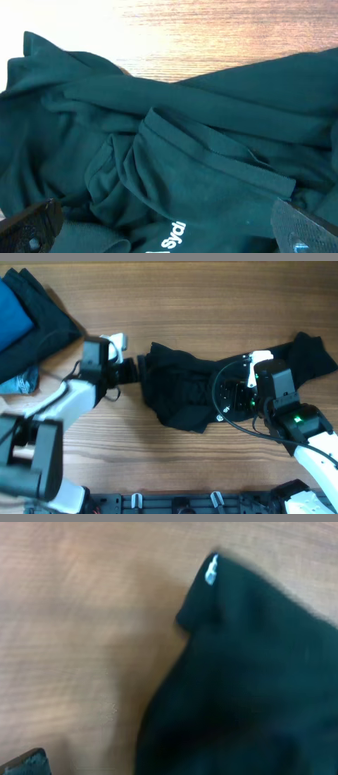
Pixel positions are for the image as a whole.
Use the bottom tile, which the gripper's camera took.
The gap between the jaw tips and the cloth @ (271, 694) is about 5.8 centimetres.
